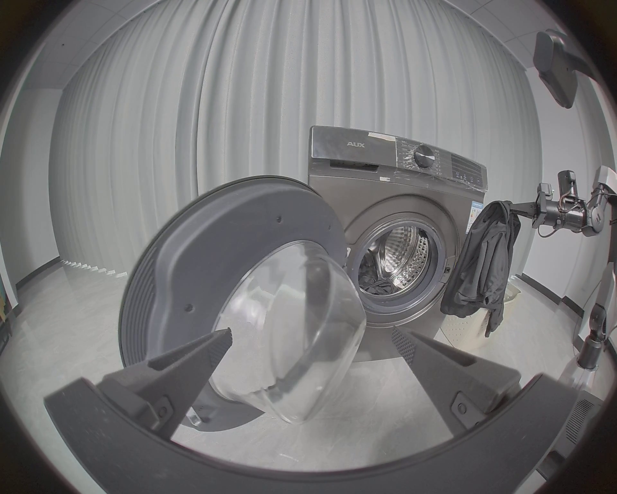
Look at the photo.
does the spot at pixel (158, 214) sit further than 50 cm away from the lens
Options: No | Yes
Yes
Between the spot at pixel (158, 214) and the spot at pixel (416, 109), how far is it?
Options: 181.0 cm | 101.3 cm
181.0 cm
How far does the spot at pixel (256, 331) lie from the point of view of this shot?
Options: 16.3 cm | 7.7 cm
16.3 cm
